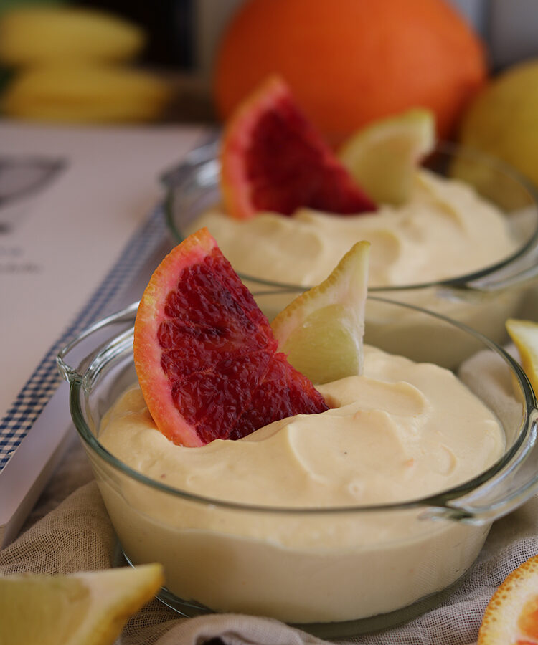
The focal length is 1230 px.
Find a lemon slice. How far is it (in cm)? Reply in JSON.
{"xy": [328, 321], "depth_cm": 34.4}
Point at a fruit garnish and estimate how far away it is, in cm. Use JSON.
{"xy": [211, 351], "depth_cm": 33.6}
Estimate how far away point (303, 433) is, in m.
0.314
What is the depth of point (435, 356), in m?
0.381
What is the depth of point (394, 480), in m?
0.303
